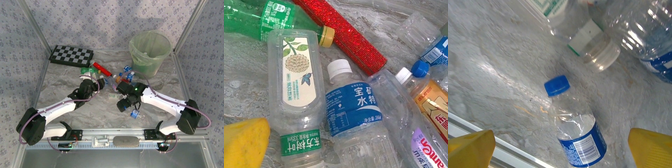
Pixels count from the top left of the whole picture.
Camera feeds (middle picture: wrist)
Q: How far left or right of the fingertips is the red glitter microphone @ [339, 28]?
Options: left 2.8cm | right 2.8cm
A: left 2.8cm
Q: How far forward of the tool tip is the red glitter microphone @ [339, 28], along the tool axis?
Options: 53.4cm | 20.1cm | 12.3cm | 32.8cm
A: 20.1cm
